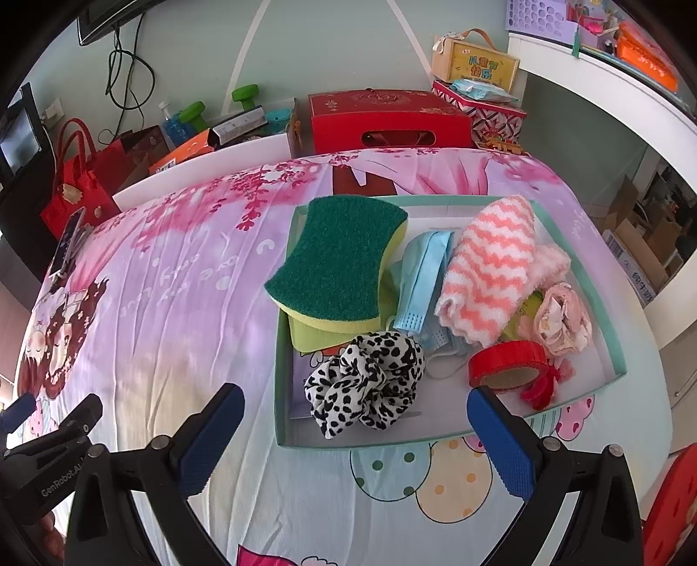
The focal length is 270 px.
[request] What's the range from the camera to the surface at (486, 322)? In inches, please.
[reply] 6.2
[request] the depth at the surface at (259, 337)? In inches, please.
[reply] 8.6
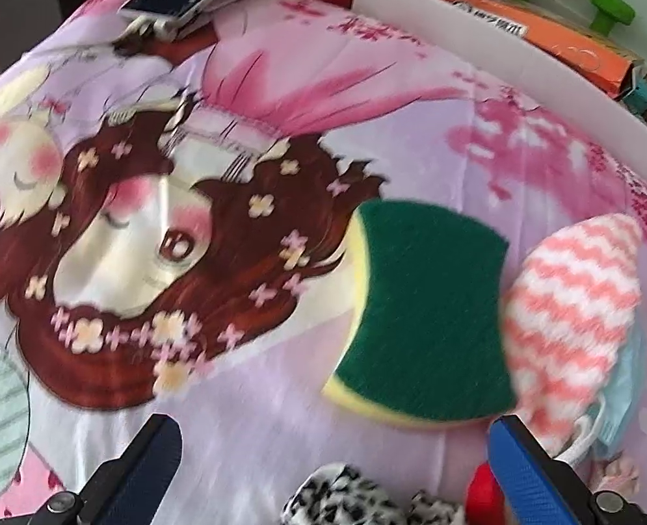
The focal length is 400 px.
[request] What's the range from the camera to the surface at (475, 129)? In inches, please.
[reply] 10.5
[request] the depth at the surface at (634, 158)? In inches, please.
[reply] 12.4
